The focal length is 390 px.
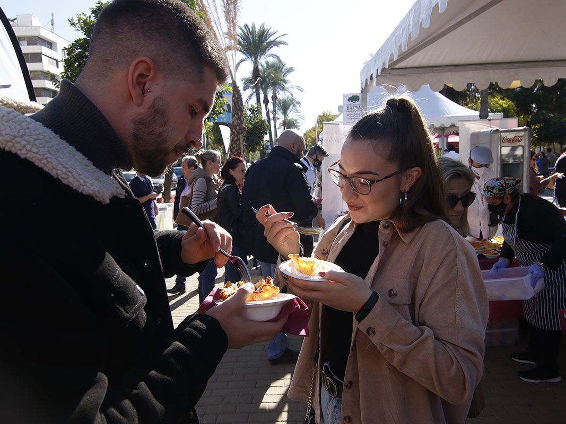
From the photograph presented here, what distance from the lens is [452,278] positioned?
1501mm

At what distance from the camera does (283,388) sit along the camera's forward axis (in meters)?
4.19

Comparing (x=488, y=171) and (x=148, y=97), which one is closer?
(x=148, y=97)

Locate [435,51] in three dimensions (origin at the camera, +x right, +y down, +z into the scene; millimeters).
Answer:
(2495, -2628, 6297)

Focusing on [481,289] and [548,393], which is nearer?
[481,289]

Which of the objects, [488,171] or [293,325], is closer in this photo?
[293,325]

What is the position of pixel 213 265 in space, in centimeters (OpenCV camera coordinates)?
(-105, 81, 588)

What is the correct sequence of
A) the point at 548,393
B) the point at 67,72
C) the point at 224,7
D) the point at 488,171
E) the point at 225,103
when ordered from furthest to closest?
the point at 224,7, the point at 225,103, the point at 67,72, the point at 488,171, the point at 548,393

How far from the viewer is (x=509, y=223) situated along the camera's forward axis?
4.09 m

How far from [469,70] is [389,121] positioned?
6452 millimetres

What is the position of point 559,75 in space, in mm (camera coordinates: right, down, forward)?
(4976, -2453, 6898)

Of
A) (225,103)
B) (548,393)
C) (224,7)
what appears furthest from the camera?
(224,7)

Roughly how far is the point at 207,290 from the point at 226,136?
688 centimetres

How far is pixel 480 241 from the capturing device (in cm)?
528

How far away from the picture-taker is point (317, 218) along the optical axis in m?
6.16

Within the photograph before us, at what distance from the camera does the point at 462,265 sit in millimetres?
1517

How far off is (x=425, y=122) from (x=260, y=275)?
6586mm

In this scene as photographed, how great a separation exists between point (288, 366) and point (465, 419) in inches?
126

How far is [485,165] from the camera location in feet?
24.7

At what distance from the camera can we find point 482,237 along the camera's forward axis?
22.2ft

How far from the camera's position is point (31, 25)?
7566cm

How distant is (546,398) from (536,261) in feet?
4.37

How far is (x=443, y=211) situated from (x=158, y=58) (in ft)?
4.50
